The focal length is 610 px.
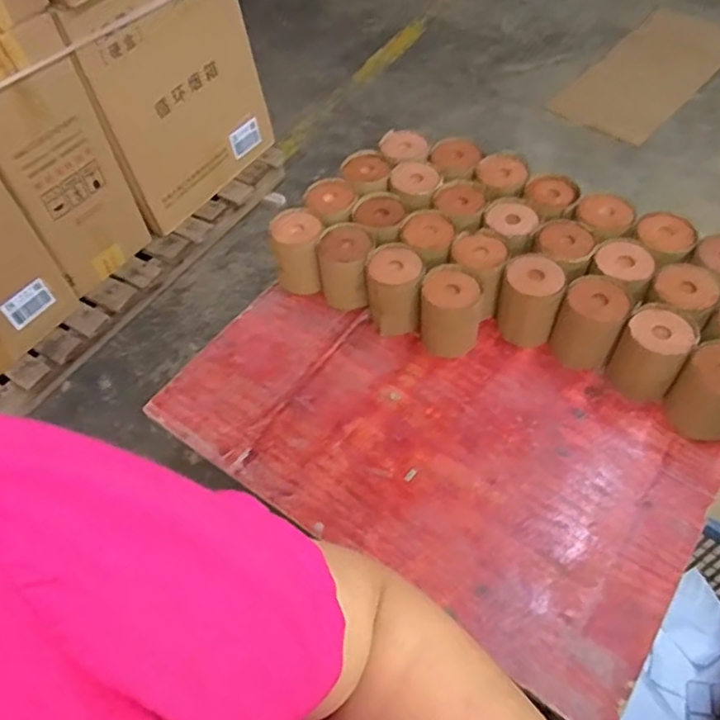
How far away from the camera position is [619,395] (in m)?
0.845

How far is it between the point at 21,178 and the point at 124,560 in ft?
4.277

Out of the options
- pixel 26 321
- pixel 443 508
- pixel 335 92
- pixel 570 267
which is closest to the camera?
pixel 443 508

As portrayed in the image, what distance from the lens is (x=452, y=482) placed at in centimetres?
78.4

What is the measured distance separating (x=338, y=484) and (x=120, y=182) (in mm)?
1012

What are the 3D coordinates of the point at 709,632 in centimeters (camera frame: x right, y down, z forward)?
(55.3, 43.1, 96.8)

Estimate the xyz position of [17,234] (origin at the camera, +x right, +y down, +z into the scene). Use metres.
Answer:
(-0.698, -0.255, 1.248)

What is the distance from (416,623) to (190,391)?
0.673 metres

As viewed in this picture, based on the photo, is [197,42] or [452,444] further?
[197,42]

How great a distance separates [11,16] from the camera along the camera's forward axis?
3.642 feet

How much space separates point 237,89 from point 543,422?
1.242 metres

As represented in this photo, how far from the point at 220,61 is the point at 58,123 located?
46.3 cm

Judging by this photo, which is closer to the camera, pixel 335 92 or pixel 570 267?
pixel 570 267

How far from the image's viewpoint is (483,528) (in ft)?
2.466

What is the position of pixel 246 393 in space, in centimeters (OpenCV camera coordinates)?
(-16.4, 4.8, 88.4)

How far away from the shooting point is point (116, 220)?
4.783 feet

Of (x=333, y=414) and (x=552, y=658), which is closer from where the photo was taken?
(x=552, y=658)

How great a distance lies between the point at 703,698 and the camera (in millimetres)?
923

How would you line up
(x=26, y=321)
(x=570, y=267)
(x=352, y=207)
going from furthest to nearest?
(x=26, y=321), (x=352, y=207), (x=570, y=267)

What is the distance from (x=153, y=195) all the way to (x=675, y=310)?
1225 millimetres

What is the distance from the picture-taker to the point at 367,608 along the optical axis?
276 mm

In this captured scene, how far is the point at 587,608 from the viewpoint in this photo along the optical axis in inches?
27.28

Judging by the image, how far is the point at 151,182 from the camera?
1.505 metres
